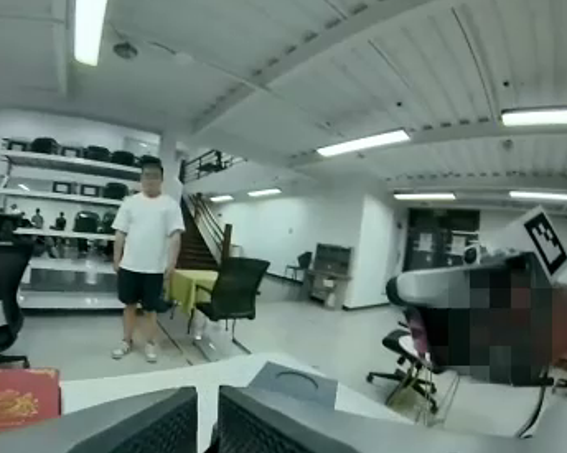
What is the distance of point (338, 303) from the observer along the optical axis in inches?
192.50

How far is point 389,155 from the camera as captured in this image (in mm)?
4248

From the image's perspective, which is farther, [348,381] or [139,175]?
[139,175]

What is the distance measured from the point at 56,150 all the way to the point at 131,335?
230.7 centimetres

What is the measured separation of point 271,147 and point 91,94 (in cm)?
304.2

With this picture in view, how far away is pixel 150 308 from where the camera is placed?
5.797ft

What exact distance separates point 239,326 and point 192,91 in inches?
119.79

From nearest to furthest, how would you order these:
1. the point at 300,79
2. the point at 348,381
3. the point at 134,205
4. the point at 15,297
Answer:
the point at 15,297 < the point at 134,205 < the point at 348,381 < the point at 300,79

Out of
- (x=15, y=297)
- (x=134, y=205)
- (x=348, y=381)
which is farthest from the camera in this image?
(x=348, y=381)

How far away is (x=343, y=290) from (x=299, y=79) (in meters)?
3.752

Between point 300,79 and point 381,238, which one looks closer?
point 300,79

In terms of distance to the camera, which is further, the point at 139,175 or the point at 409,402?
the point at 139,175

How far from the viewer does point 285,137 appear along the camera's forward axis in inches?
161.89

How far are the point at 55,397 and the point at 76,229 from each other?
285.3cm

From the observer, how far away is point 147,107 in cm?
308.0

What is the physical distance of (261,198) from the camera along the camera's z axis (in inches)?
276.87

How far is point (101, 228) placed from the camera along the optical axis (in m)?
2.376

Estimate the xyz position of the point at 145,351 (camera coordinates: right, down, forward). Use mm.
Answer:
(-1160, 1100, 1763)

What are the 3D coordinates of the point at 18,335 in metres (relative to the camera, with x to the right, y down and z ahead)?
(-2.383, 0.964, 1.303)

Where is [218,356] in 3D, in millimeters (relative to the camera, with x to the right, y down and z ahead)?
(-576, 1254, 2130)

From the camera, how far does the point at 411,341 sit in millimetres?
1372

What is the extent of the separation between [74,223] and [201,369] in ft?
9.185

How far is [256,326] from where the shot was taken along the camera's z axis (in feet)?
10.272
